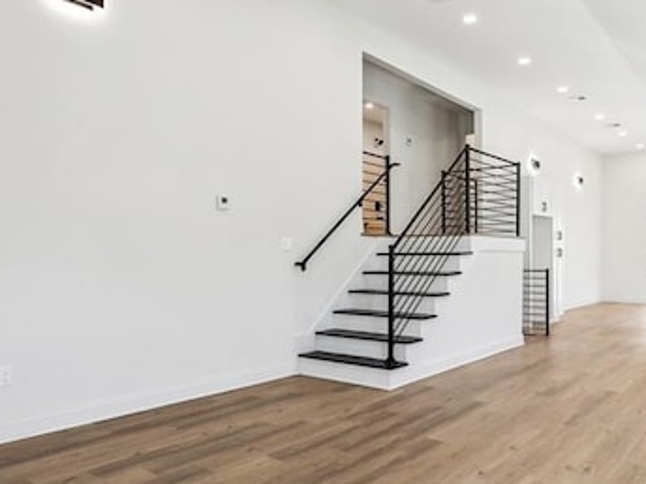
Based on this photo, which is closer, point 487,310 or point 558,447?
point 558,447

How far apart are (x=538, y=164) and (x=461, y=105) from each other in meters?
2.75

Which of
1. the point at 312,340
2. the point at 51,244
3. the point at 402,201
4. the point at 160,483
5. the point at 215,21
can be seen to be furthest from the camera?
the point at 402,201

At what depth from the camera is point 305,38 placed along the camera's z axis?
226 inches

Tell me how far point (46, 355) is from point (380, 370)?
258 centimetres

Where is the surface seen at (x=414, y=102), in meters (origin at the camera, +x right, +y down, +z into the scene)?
(1.44, -2.20, 9.03)

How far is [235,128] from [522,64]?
176 inches

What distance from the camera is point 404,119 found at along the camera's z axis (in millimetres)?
8822

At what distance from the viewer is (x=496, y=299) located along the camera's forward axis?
6.72m

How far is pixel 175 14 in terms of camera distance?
4.60 meters

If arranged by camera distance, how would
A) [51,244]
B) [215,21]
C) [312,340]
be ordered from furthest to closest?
[312,340] → [215,21] → [51,244]

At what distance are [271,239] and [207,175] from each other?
0.93 m

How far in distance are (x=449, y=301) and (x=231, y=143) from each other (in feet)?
8.63

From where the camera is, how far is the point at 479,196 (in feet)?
29.2

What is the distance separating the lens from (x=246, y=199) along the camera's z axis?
5178 millimetres

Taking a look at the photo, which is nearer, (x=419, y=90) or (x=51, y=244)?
(x=51, y=244)

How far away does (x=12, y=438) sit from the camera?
12.1ft

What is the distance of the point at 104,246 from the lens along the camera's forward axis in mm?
4142

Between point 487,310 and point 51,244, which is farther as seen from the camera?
point 487,310

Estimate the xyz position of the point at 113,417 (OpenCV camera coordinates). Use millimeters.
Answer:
(-1469, 1234, 4168)

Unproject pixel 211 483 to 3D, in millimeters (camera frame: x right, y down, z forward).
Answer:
(-569, 1235, 3023)

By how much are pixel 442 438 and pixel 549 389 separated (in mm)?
1719

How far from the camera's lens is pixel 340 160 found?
621 centimetres
